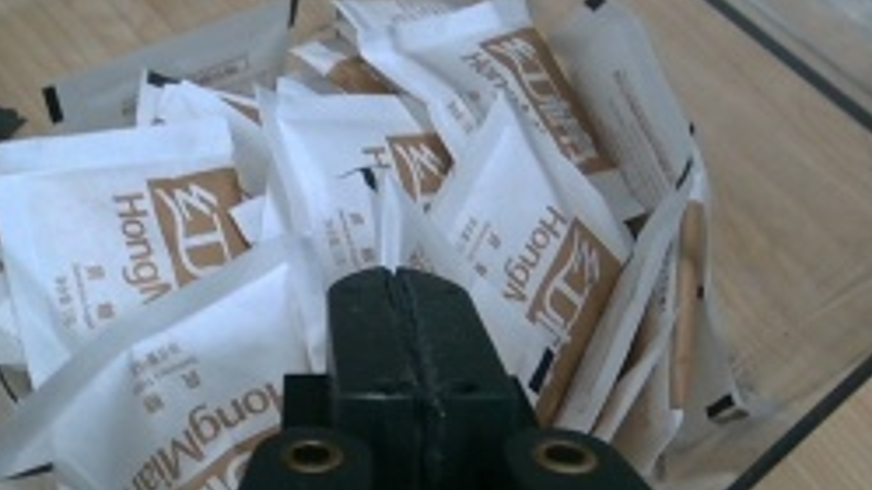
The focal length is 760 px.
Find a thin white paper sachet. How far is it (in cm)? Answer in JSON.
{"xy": [110, 201], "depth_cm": 14.9}
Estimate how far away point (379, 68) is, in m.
0.178
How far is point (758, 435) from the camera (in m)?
0.201
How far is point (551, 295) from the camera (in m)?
0.159
